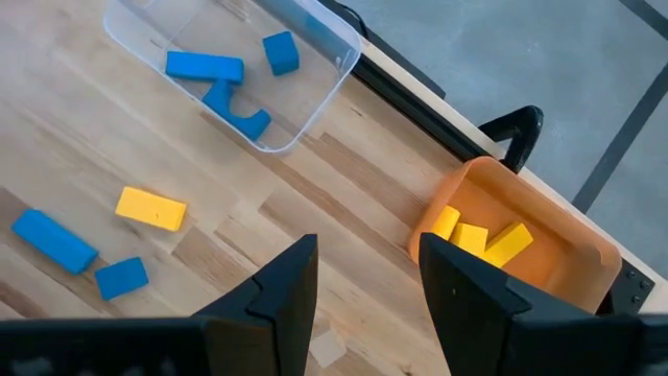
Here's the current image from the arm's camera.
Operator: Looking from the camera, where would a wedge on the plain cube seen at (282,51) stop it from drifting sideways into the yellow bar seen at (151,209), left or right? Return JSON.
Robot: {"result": "left"}
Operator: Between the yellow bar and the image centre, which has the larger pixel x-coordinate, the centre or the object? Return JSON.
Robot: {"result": "the centre"}
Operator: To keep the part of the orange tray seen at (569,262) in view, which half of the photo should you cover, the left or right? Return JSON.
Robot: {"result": "left"}
